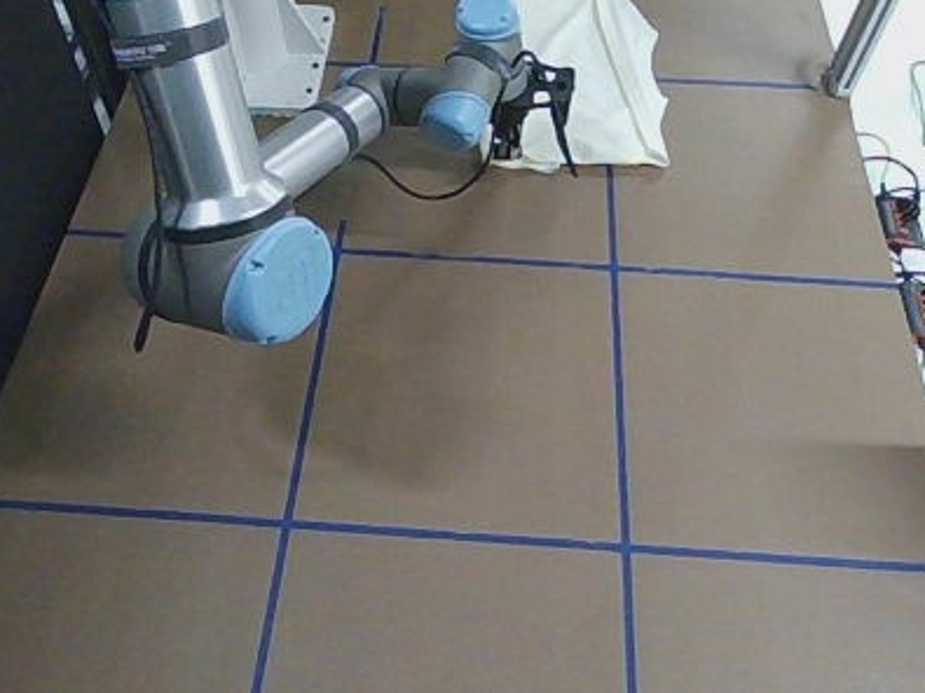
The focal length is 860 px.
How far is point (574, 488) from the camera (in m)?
1.047
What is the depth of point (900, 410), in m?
1.106
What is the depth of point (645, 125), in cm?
137.8
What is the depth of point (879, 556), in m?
0.999
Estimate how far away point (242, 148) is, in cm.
72.0
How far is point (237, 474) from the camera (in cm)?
105.8
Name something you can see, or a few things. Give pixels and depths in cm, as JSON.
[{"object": "orange black connector block", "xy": [900, 216], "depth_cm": 137.5}]
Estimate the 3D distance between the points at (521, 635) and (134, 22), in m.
0.726
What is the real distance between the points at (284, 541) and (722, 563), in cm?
50.6
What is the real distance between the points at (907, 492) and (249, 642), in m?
0.787
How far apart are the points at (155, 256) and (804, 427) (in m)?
0.805
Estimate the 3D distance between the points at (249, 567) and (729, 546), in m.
0.554
